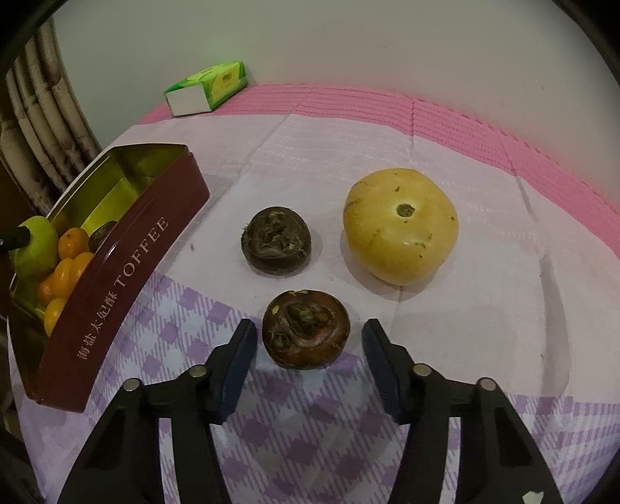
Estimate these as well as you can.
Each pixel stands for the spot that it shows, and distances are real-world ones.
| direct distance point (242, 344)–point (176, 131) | 353 millimeters |
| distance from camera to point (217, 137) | 250 millimeters |
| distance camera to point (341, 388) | 109 millimeters |
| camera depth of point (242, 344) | 92 millimeters |
